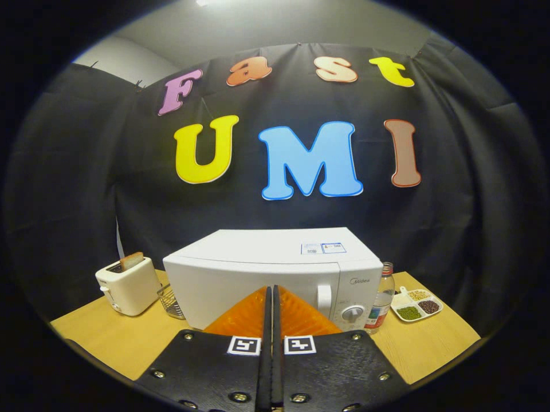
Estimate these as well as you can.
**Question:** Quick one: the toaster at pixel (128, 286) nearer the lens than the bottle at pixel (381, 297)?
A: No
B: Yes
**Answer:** A

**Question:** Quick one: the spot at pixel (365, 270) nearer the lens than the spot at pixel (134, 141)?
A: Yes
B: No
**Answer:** A

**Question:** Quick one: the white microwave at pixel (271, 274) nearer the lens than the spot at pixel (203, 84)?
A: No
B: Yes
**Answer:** B

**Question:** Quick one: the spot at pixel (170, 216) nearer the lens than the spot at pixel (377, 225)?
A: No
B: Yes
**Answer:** A

